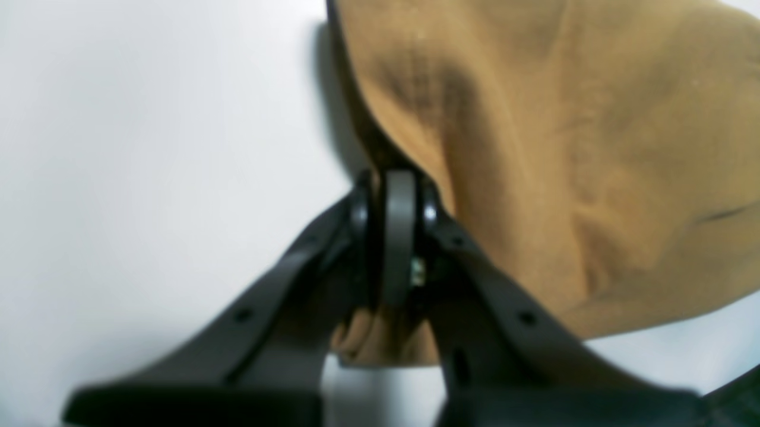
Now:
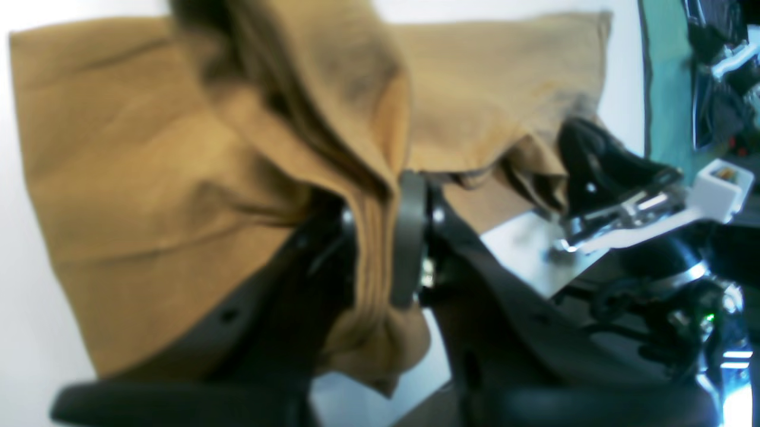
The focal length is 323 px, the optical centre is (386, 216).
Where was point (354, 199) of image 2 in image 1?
moved
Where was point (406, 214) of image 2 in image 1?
moved
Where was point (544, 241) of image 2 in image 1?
out of view
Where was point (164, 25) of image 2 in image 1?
out of view
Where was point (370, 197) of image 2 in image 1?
moved
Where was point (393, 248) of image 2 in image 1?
moved
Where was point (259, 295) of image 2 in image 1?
on the gripper
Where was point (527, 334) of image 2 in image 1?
on the gripper
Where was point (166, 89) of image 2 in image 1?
out of view
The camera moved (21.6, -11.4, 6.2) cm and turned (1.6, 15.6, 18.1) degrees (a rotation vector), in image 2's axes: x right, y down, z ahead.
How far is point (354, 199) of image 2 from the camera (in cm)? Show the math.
Same point in image 1: it moved, so can't triangulate
Depth ~ 10.1 cm
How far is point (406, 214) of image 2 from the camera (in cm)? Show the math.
Same point in image 1: it moved, so can't triangulate
Depth ~ 9.7 cm
